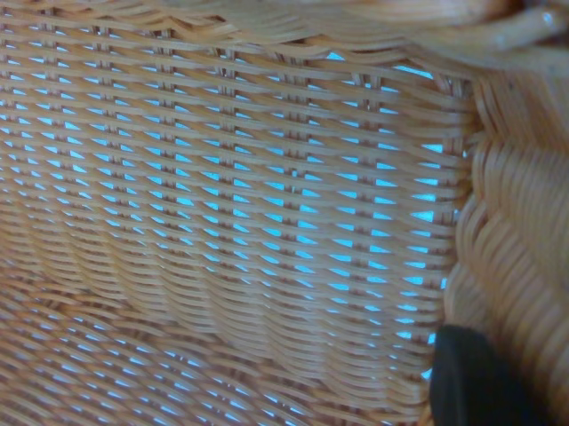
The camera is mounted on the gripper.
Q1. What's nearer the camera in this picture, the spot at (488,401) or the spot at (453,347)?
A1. The spot at (488,401).

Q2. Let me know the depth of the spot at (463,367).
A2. Roughly 10.2 cm.

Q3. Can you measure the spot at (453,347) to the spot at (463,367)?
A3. Roughly 0.9 cm.

